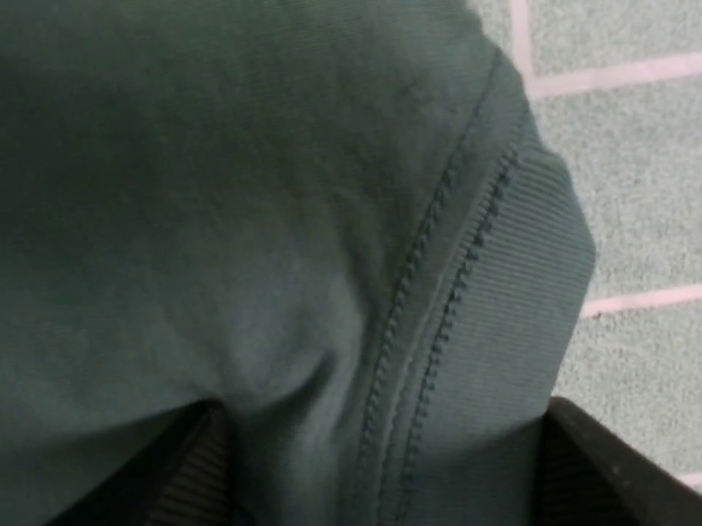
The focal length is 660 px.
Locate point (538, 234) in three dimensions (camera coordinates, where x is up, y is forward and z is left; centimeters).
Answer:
(0.5, 10.4, -2.9)

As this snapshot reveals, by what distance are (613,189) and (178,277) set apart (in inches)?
2.82

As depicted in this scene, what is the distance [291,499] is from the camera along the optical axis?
0.112 m

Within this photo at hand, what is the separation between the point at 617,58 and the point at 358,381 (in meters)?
0.064

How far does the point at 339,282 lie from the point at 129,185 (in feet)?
0.117

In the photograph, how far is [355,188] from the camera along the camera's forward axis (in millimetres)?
103

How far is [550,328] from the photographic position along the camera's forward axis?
0.110 m

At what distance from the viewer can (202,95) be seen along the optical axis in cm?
9.9

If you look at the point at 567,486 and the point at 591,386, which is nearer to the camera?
the point at 567,486

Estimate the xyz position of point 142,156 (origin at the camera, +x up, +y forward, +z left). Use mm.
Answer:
(16, 101, 32)

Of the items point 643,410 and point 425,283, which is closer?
point 425,283

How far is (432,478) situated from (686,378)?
0.167 feet

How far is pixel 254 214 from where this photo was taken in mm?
104

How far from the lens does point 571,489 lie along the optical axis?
0.318ft

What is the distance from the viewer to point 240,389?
0.110 meters

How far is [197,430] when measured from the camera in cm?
10.1

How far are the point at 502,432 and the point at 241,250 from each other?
0.052 m

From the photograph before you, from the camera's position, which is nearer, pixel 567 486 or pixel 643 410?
pixel 567 486

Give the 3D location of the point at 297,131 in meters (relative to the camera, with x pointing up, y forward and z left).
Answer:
(0.020, 0.101, 0.008)

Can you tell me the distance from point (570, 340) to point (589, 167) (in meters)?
0.031

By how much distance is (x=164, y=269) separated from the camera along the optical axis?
106 mm
